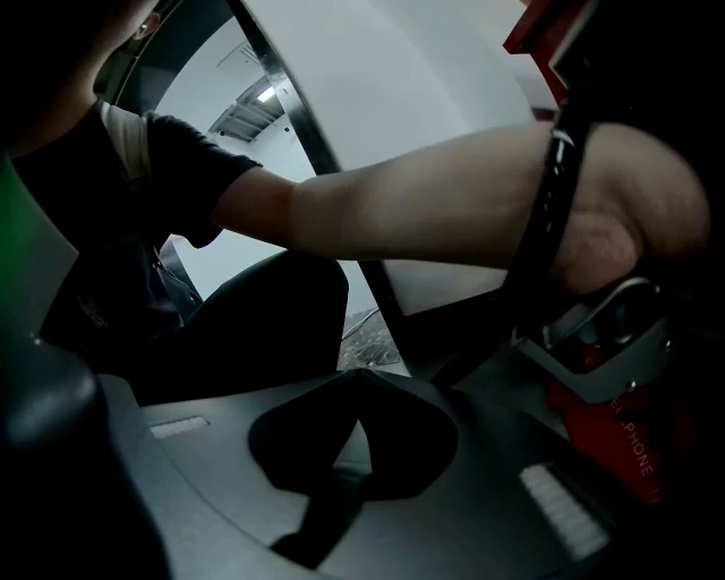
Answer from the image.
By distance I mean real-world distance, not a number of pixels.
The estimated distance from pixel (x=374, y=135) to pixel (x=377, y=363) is 66.5 cm.
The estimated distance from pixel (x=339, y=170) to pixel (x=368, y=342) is 61.9 cm.
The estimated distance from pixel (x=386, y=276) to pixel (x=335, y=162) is 30.7 cm.
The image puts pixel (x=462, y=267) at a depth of 39.9 cm.
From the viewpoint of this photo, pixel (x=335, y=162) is 34.4 cm away.
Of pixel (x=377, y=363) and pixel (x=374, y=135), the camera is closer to pixel (x=374, y=135).
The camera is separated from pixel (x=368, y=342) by 69.8 cm.
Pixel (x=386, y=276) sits 44.3 cm from the camera.
